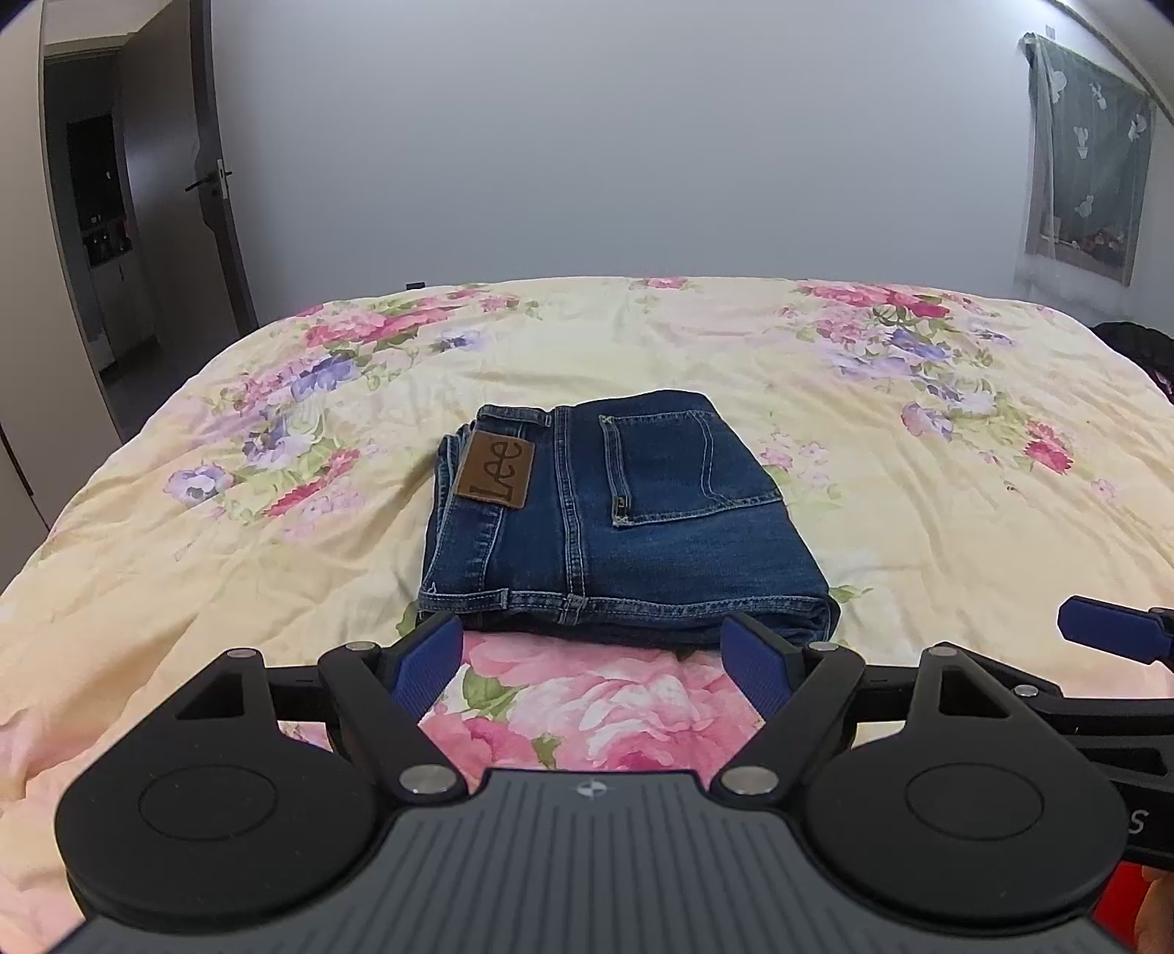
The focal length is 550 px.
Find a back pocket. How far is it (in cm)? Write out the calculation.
Location: (679, 465)
Edges: (607, 472), (751, 453)
Size in the image = sqrt((751 - 607)^2 + (472 - 453)^2) = 145 px
Physical size: about 12.0 cm
Distance = focal length * physical size / size in the image = 550 * 12.0 / 145 = 45.5 cm
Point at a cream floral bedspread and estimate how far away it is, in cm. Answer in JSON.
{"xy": [968, 461], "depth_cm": 45.0}
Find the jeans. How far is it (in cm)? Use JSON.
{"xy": [650, 528], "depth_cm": 35.7}
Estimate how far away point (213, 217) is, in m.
1.563
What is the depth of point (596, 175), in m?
1.710
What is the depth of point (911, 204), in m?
1.599
